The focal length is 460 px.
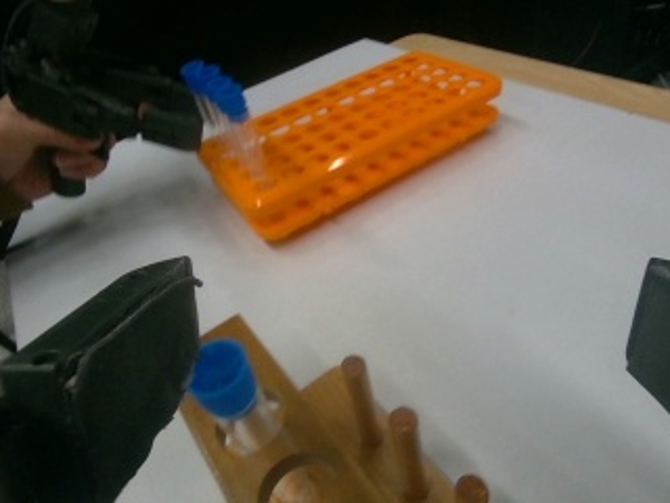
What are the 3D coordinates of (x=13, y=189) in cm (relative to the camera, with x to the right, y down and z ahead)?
(-24.8, -4.8, 36.8)

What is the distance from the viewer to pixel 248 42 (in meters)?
1.11

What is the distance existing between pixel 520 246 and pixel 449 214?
0.195 ft

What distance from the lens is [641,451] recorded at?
0.622 feet

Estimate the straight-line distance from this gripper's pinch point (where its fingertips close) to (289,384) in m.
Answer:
0.07

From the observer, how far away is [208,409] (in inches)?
4.64

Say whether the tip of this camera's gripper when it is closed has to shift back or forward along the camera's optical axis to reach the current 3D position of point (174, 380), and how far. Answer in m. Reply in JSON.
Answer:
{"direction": "back", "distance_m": 0.030}

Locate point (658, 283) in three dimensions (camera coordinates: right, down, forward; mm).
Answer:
(56, 6, 74)

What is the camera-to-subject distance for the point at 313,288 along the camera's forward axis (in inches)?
12.10

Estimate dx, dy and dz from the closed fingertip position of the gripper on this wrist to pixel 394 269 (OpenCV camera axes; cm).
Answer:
(2.4, 0.6, 19.3)

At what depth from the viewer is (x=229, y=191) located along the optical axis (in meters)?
0.34

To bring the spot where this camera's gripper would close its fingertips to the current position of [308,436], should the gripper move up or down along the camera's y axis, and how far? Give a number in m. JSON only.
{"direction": "down", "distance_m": 0.050}

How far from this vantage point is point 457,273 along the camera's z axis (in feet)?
0.95

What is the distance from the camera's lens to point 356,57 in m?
0.61

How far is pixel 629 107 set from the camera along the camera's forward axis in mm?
426

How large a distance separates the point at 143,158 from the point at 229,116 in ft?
0.88

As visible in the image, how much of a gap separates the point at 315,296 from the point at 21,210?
26.3cm

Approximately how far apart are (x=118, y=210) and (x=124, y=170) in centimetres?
7.8

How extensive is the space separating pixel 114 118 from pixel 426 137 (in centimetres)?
23.3

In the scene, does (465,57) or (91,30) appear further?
(465,57)

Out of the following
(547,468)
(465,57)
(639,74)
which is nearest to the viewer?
(547,468)

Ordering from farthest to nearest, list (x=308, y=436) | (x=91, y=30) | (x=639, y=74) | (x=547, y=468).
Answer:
(x=639, y=74)
(x=91, y=30)
(x=547, y=468)
(x=308, y=436)

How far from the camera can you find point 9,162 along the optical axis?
0.35m

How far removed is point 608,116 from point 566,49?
1276mm

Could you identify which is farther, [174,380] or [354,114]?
[354,114]

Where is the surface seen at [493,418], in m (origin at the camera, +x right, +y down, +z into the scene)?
(0.077, 0.081, 0.216)

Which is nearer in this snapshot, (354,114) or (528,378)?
(528,378)
